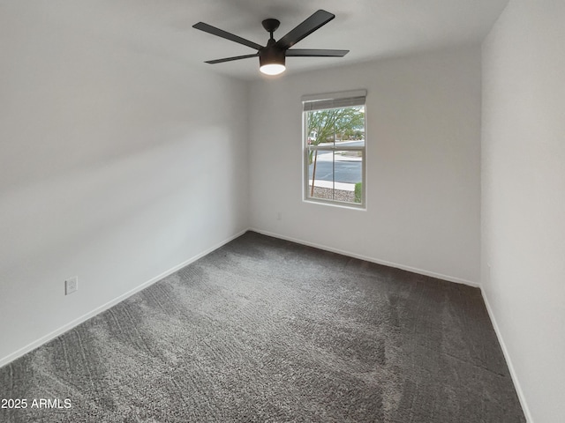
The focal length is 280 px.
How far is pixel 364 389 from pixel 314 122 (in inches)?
127

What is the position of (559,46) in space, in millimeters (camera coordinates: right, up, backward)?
(1167, 698, -1185)

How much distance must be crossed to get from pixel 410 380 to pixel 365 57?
3.06 meters

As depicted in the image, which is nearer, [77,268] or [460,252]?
[77,268]

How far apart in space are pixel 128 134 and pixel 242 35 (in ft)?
4.60

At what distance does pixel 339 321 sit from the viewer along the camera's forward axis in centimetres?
237

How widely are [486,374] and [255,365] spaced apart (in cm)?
148

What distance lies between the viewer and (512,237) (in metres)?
1.81

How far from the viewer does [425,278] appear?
3121 millimetres

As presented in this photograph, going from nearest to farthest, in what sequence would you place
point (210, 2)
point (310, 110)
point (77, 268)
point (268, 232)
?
1. point (210, 2)
2. point (77, 268)
3. point (310, 110)
4. point (268, 232)

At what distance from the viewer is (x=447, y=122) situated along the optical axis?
2.88 m

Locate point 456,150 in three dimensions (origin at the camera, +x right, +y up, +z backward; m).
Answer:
(1.78, 0.63, -2.87)

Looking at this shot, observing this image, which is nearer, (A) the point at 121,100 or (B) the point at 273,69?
(B) the point at 273,69

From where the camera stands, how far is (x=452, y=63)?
2.79 meters

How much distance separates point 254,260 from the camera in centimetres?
362

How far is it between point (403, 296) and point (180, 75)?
3.36 metres

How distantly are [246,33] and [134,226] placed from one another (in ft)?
6.90

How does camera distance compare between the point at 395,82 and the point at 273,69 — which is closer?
the point at 273,69

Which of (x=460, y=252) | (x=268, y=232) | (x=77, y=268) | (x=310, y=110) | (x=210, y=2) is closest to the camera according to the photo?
(x=210, y=2)

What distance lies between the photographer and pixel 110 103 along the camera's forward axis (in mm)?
2510

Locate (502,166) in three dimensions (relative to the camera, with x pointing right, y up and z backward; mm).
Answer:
(1602, 331, -2043)

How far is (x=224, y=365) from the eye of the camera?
74.3 inches

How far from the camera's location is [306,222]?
13.5ft
